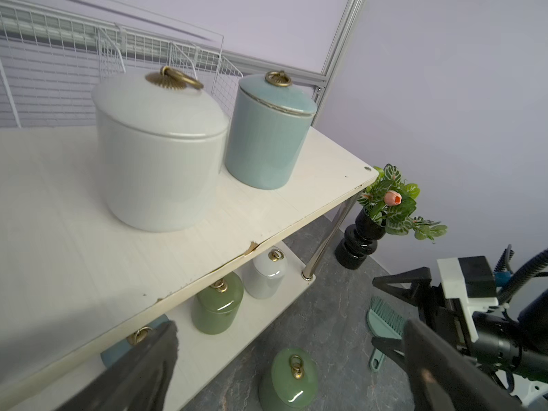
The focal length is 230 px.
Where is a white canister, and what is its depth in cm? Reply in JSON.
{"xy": [162, 123], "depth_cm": 12.0}
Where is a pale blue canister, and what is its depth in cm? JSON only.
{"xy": [273, 109], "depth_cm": 19.8}
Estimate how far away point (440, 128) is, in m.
0.651
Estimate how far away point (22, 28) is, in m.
0.294
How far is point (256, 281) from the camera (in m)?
0.432
